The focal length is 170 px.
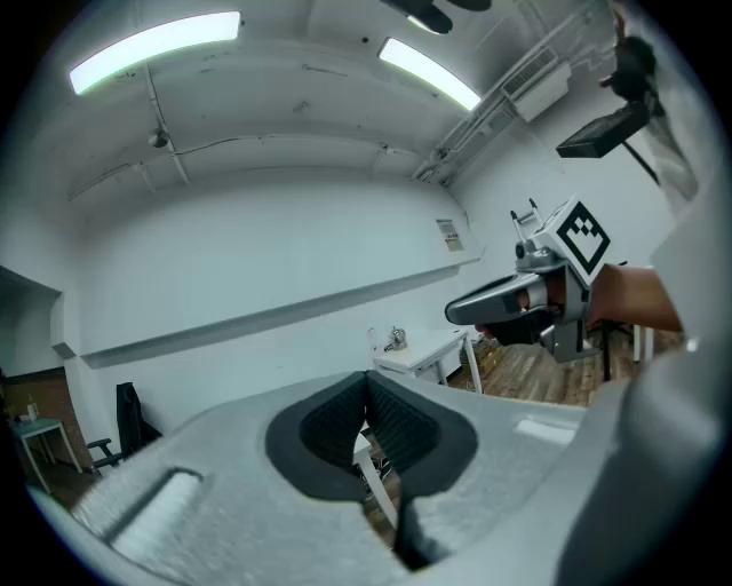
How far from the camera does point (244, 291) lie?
4.058 ft

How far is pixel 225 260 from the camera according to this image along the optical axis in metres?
1.224

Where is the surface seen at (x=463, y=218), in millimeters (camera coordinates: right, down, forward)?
(1825, -1380, 2890)

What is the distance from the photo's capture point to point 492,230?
8.273 feet

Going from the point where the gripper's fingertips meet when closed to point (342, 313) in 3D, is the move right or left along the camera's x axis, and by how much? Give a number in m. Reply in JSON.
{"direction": "left", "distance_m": 0.251}

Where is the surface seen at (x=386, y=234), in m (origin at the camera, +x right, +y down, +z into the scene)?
(0.219, -0.670, 1.974)

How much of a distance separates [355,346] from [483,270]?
2.664m

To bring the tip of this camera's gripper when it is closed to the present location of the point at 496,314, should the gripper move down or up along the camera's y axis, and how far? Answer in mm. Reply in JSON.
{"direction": "up", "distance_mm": 30}

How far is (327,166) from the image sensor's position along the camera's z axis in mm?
1912

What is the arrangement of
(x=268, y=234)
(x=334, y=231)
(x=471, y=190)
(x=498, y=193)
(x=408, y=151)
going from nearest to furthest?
(x=268, y=234), (x=334, y=231), (x=408, y=151), (x=498, y=193), (x=471, y=190)

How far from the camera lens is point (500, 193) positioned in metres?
2.209

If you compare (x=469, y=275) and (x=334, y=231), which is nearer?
(x=334, y=231)

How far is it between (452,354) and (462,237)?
191.8 centimetres

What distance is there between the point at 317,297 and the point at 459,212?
300.8cm

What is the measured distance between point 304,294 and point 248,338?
62.1 centimetres

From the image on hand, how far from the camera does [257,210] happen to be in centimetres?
143.5

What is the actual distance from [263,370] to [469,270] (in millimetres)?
3075

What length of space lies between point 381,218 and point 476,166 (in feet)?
7.292

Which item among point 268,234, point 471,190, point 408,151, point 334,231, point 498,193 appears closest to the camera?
point 268,234

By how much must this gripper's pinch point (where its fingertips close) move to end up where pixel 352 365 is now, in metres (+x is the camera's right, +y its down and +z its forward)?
(-0.147, 0.663, 1.458)

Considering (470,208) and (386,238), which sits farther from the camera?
(470,208)

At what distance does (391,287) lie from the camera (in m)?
1.968

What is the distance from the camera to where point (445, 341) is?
1.394 m

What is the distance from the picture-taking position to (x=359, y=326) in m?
1.699

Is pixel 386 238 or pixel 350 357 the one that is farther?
pixel 386 238

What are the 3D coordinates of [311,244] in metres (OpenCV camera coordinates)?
(-0.531, -0.443, 1.575)

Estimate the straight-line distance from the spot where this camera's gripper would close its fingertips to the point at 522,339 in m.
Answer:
0.191
